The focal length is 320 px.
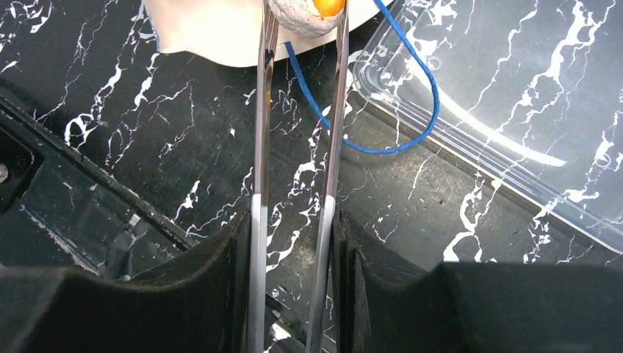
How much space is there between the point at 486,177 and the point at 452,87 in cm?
7.6

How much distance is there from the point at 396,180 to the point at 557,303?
0.749 ft

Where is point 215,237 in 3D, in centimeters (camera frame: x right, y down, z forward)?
(-3.2, 1.9, 10.6)

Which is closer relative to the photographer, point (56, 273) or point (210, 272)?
point (56, 273)

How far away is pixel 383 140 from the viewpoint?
0.259m

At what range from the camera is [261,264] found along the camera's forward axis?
0.131m

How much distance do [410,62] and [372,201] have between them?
11.7 centimetres

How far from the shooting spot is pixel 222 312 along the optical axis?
0.081 meters

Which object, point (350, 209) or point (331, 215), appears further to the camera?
point (350, 209)

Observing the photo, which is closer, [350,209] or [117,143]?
[350,209]

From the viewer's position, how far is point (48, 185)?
30.6cm

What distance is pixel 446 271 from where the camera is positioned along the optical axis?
35 mm

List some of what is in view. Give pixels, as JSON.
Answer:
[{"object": "blue cord handle", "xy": [436, 101]}]

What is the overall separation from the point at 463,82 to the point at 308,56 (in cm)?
12.9

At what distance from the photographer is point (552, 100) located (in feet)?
0.795

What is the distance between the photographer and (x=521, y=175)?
24.3cm

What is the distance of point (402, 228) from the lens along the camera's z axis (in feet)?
0.831

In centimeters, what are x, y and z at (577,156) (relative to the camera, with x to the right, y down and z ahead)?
(20.1, -1.8, 23.8)
